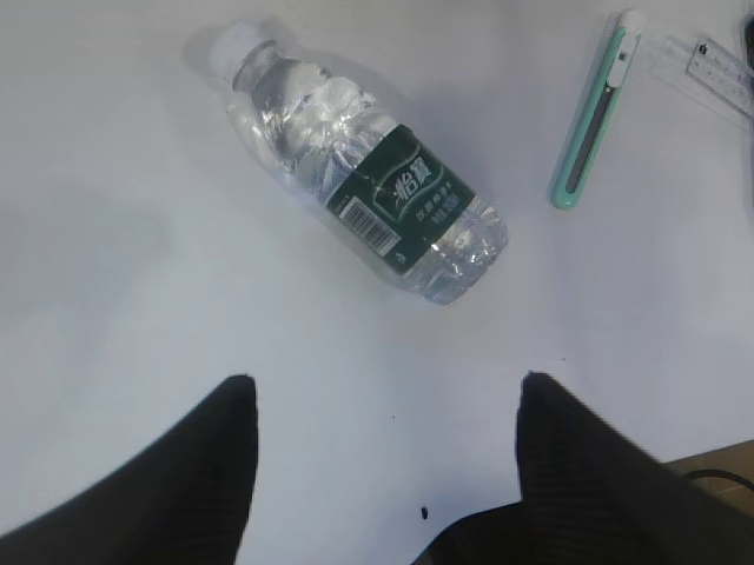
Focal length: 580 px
### Vertically, in the gripper's view, how far is the bottle at pixel (321, 134) from the jaws' center line?
Options: up 2.9 centimetres | down 2.9 centimetres
up 2.9 centimetres

### How much further along its pointing direction must the tool tip go to reach the level of the bottle at pixel (321, 134)?
Options: 19.0 centimetres | 9.2 centimetres | 4.4 centimetres
19.0 centimetres

### Where does the bottle at pixel (321, 134) sit, left or right, with respect to the gripper?
Options: right | left
left

